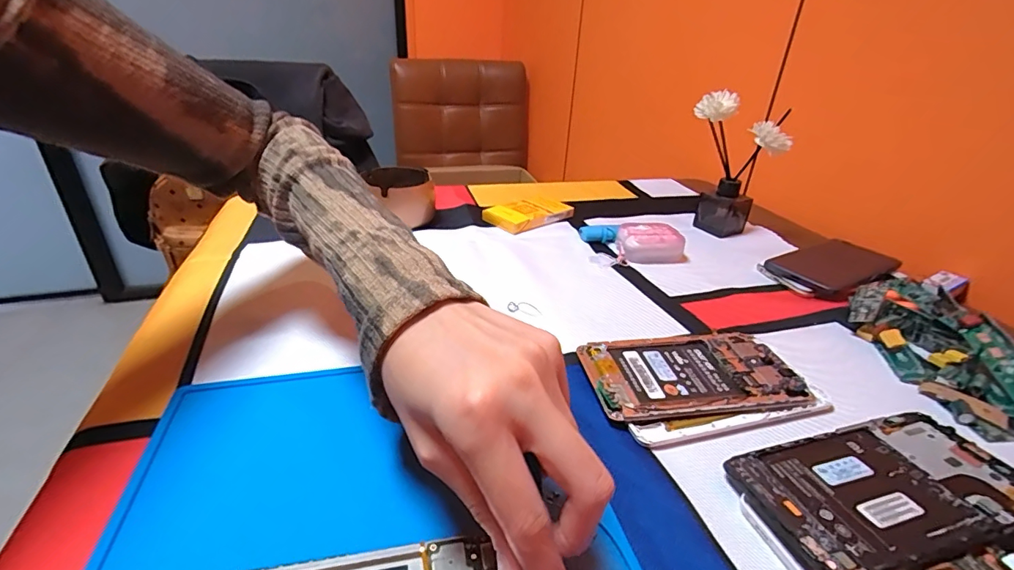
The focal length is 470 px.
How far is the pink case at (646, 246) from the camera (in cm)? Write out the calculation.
Opposite edges: (615, 243), (685, 243)
True size ~ 7.4 cm
Size in the image = 685 - 615 = 70 px
Distance from the camera = focal length * true size / size in the image = 470 * 7.4 / 70 = 49.7 cm
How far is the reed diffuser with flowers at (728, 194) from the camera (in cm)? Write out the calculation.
Opposite edges: (726, 89), (726, 237)
True size ~ 17.4 cm
Size in the image = 237 - 89 = 148 px
Distance from the camera = focal length * true size / size in the image = 470 * 17.4 / 148 = 55.3 cm
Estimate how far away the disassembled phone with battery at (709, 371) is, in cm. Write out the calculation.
Opposite edges: (591, 386), (795, 371)
True size ~ 13.9 cm
Size in the image = sqrt((795 - 591)**2 + (386 - 371)**2) = 205 px
Distance from the camera = focal length * true size / size in the image = 470 * 13.9 / 205 = 31.9 cm
